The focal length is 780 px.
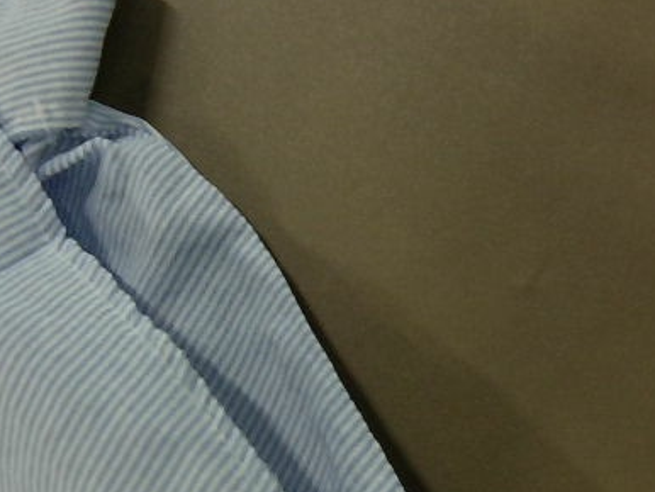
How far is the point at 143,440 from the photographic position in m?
0.171

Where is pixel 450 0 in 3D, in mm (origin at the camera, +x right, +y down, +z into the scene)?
(29, -58, 192)

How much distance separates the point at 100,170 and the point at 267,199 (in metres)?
0.045

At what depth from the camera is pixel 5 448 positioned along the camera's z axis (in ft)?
0.606

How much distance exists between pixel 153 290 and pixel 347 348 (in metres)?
0.051

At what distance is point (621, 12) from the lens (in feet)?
0.580

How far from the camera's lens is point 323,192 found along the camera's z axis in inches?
7.78

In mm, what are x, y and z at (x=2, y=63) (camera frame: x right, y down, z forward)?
(-88, -49, 216)

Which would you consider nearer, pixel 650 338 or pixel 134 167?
pixel 650 338

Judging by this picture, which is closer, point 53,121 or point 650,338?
point 650,338

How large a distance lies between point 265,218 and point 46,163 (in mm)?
61

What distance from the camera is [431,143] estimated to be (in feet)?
0.620

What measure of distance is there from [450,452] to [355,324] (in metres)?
0.038

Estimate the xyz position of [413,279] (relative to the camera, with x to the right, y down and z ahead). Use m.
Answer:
(0.020, 0.008, 0.187)

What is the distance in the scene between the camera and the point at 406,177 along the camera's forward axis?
7.49 inches

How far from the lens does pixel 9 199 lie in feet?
0.661

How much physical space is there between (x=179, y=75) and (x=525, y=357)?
11.9 centimetres

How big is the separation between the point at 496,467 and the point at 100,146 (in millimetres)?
129

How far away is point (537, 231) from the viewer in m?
0.177

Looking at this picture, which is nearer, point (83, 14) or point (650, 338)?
point (650, 338)

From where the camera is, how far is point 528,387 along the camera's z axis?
17.4 cm
